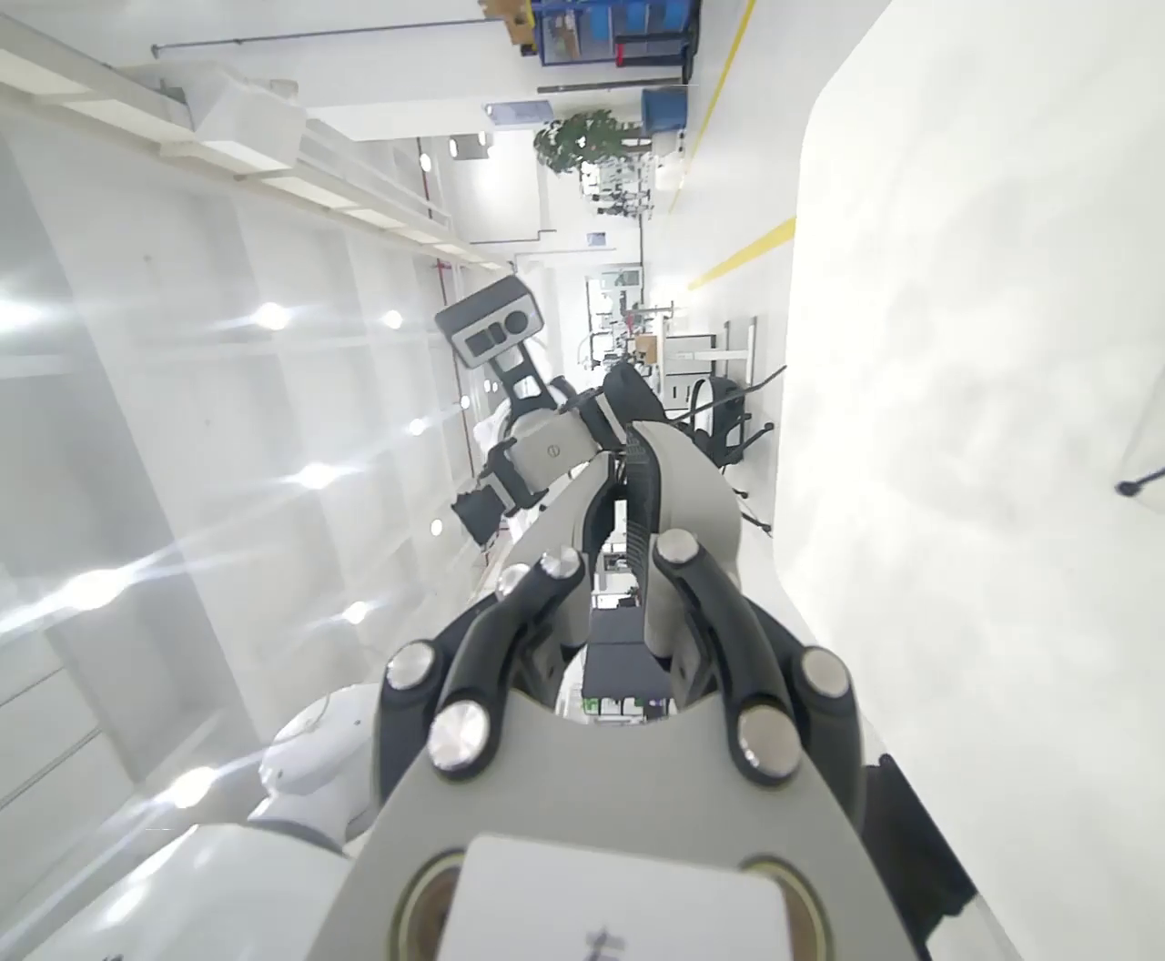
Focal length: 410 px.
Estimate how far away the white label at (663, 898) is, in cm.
4.7
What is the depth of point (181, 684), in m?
3.54
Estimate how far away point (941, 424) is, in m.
0.28
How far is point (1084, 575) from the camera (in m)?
0.19
